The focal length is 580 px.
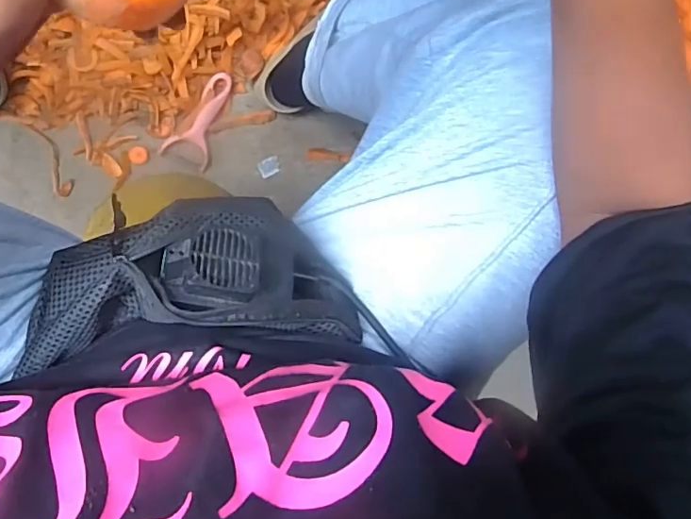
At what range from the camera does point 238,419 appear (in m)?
0.211

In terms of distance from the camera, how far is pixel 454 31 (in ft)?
1.277

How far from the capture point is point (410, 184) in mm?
387

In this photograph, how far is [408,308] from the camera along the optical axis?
0.387 m

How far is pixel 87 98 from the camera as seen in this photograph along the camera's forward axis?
0.638 metres

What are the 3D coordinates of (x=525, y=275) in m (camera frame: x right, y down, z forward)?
(0.121, 0.014, 0.373)

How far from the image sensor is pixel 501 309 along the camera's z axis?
1.268 ft

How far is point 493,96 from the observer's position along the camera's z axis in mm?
356

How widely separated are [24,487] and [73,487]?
0.060 ft

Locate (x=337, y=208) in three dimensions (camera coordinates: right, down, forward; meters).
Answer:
(-0.006, -0.036, 0.414)

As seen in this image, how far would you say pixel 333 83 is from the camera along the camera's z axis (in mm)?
582

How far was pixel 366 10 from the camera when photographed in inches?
22.45

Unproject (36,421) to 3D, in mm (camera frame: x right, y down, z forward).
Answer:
(-117, 70, 203)
